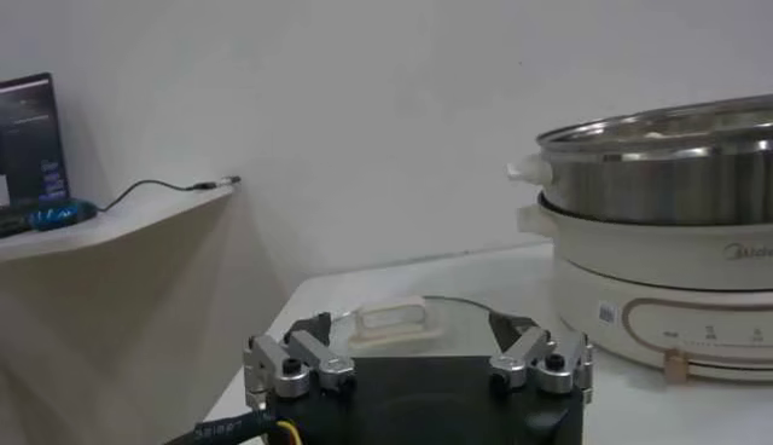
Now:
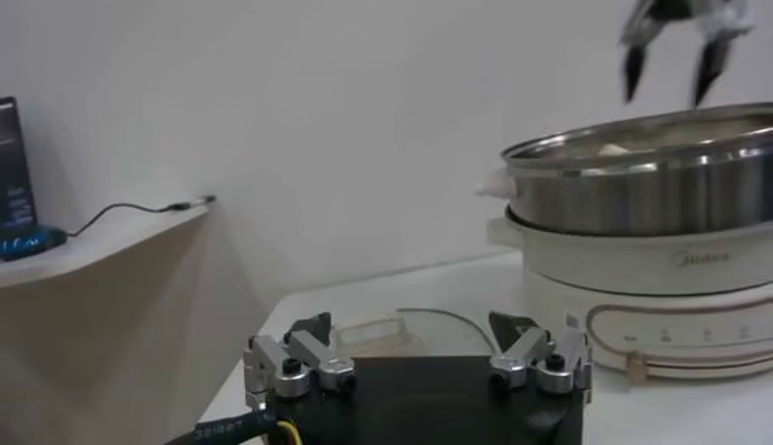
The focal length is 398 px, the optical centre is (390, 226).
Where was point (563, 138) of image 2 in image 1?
[603, 125]
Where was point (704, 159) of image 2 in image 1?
[763, 144]
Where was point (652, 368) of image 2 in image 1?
[694, 366]
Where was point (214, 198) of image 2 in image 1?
[239, 179]
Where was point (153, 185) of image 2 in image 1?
[180, 164]
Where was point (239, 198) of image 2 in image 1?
[264, 180]
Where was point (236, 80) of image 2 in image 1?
[264, 60]
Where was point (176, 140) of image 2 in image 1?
[204, 120]
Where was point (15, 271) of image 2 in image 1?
[48, 241]
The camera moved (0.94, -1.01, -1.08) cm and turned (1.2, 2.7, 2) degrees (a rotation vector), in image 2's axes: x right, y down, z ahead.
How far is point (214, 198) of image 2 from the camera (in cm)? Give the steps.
Same point in image 1: (239, 179)
Lens distortion: small
With the camera's turn undone = (239, 179) rotated by (-1.2, -2.7, -2) degrees = (216, 192)
Parallax in y = 192 - 198 = -6 px, too small to triangulate
Depth by eye ≈ 75.9 cm
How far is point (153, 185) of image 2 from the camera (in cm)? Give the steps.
Same point in image 1: (180, 164)
Lens distortion: small
With the camera's turn undone = (180, 164) rotated by (-1.2, -2.7, -2) degrees = (154, 179)
Parallax in y = 179 - 185 = -6 px, too small to triangulate
Depth by eye ≈ 76.0 cm
